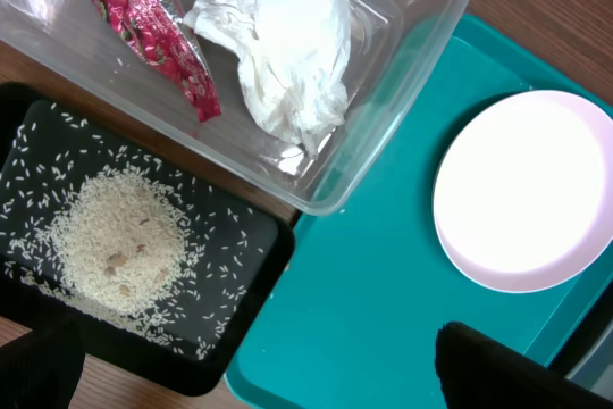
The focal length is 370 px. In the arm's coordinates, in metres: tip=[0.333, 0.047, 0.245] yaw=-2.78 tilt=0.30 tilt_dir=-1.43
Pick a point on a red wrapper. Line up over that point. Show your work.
Red wrapper: pixel (165, 51)
Where the gripper would land: (243, 197)
Error right in the image ≈ -0.062 m
Error up in the image ≈ 0.119 m
Image right, in the arm's axes = (cos(yaw), sin(yaw)) = (cos(-2.78), sin(-2.78)) = (-0.935, -0.354)
Image up, in the arm's axes = (-sin(yaw), cos(yaw)) = (0.354, -0.935)
Move = error right × image right + error up × image up = -0.062 × (-0.935, -0.354) + 0.119 × (0.354, -0.935) = (0.100, -0.089) m
New position = tip + move = (0.333, 0.047) + (0.100, -0.089) = (0.433, -0.042) m
Length of the move = √(0.100² + (-0.089)²) = 0.134 m
Lined up before the move (within 0.02 m)? 0.134 ≥ 0.02, so no
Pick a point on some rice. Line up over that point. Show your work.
Rice: pixel (119, 240)
Where the gripper would land: (243, 197)
Error right in the image ≈ -0.115 m
Error up in the image ≈ -0.041 m
Image right, in the arm's axes = (cos(yaw), sin(yaw)) = (cos(-2.78), sin(-2.78)) = (-0.935, -0.354)
Image up, in the arm's axes = (-sin(yaw), cos(yaw)) = (0.354, -0.935)
Move = error right × image right + error up × image up = -0.115 × (-0.935, -0.354) + (-0.041) × (0.354, -0.935) = (0.093, 0.079) m
New position = tip + move = (0.333, 0.047) + (0.093, 0.079) = (0.426, 0.126) m
Length of the move = √(0.093² + 0.079²) = 0.122 m
Lined up before the move (within 0.02 m)? 0.122 ≥ 0.02, so no
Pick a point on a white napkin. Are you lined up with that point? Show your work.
White napkin: pixel (290, 57)
Where the gripper would land: (243, 197)
Error right in the image ≈ 0.035 m
Error up in the image ≈ 0.116 m
Image right, in the arm's axes = (cos(yaw), sin(yaw)) = (cos(-2.78), sin(-2.78)) = (-0.935, -0.354)
Image up, in the arm's axes = (-sin(yaw), cos(yaw)) = (0.354, -0.935)
Move = error right × image right + error up × image up = 0.035 × (-0.935, -0.354) + 0.116 × (0.354, -0.935) = (0.008, -0.121) m
New position = tip + move = (0.333, 0.047) + (0.008, -0.121) = (0.341, -0.074) m
Length of the move = √(0.008² + (-0.121)²) = 0.121 m
Lined up (within 0.02 m)? 0.121 ≥ 0.02, so no
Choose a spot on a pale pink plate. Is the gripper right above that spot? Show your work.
Pale pink plate: pixel (528, 188)
Where the gripper would land: (243, 197)
Error right in the image ≈ 0.275 m
Error up in the image ≈ 0.012 m
Image right, in the arm's axes = (cos(yaw), sin(yaw)) = (cos(-2.78), sin(-2.78)) = (-0.935, -0.354)
Image up, in the arm's axes = (-sin(yaw), cos(yaw)) = (0.354, -0.935)
Move = error right × image right + error up × image up = 0.275 × (-0.935, -0.354) + 0.012 × (0.354, -0.935) = (-0.253, -0.109) m
New position = tip + move = (0.333, 0.047) + (-0.253, -0.109) = (0.080, -0.062) m
Length of the move = √((-0.253)² + (-0.109)²) = 0.275 m
Lined up (within 0.02 m)? 0.275 ≥ 0.02, so no
